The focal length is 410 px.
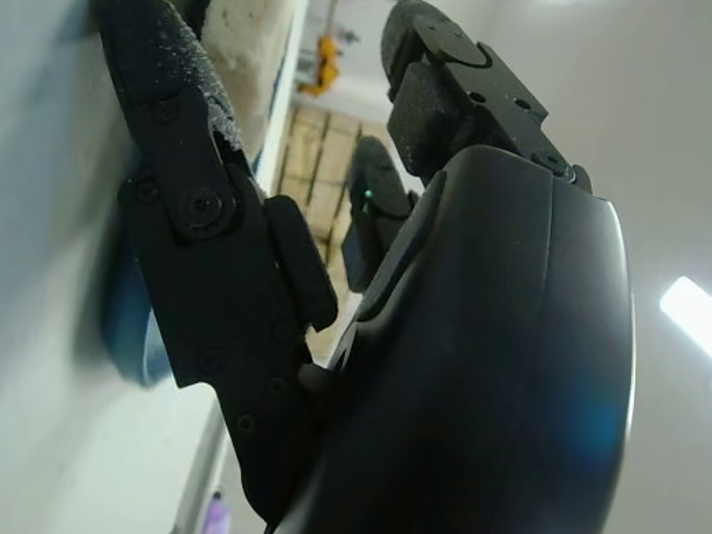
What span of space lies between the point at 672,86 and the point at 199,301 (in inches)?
134.50

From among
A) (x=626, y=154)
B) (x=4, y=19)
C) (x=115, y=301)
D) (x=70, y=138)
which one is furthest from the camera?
(x=626, y=154)

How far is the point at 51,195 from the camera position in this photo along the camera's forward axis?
8.5 centimetres

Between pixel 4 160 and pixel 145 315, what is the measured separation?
0.204 feet

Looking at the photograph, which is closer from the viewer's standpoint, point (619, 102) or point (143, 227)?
point (143, 227)

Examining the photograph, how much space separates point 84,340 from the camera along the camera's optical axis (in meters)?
0.120

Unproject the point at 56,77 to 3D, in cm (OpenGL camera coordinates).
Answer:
(-5.9, 3.7, -7.6)

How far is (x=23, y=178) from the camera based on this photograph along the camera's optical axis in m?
0.075

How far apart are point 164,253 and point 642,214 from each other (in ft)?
10.484

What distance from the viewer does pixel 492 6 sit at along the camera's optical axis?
11.249ft

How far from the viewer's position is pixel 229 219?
0.239 feet

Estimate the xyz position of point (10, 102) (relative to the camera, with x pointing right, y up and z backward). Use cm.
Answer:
(-6.0, 2.8, -6.6)

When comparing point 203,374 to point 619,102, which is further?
point 619,102

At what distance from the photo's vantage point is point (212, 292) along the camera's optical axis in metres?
0.072

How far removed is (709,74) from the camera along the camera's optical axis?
2.441m

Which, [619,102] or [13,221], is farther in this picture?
[619,102]

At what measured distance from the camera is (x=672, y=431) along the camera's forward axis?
2423 mm

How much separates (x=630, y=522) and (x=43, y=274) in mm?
3271

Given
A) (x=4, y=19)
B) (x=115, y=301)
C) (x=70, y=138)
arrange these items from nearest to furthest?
(x=4, y=19) < (x=70, y=138) < (x=115, y=301)

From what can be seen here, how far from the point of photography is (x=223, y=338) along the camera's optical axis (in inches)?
2.83

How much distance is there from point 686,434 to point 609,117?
2.009 meters

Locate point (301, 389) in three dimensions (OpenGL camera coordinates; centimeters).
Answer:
(-0.9, -2.1, -7.2)
